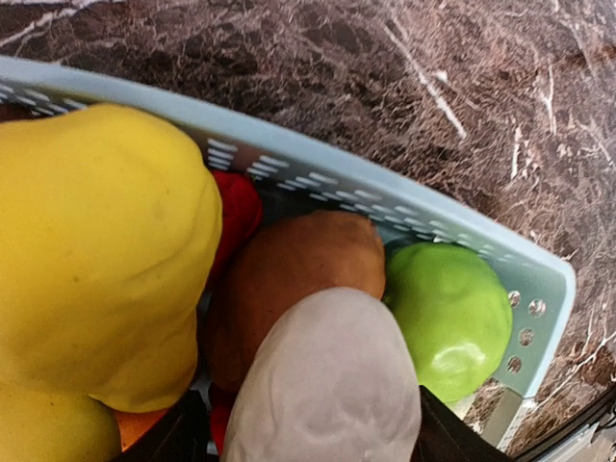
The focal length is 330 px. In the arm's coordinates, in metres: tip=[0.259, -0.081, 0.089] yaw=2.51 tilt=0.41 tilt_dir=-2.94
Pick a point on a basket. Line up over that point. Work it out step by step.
Basket: at (238, 139)
Spot straight below the gripper: (263, 319)
Gap right in the picture ≈ -0.017 m
Gap up in the picture ≈ 0.078 m
Picture right, in the arm's axes = (cos(yaw), sin(yaw)) = (cos(2.51), sin(2.51)) = (-0.807, 0.590)
Picture up, in the arm's axes = (-sin(yaw), cos(yaw)) = (-0.590, -0.807)
Move = gap right × picture right + gap up × picture up = -0.017 × (-0.807, 0.590) + 0.078 × (-0.590, -0.807) = (-0.032, -0.073) m
Goal = tip + move = (0.259, -0.081) + (-0.032, -0.073) = (0.227, -0.154) m
Length of the move = √((-0.032)² + (-0.073)²) = 0.080 m
Lined up already (within 0.02 m)? 0.080 ≥ 0.02, so no
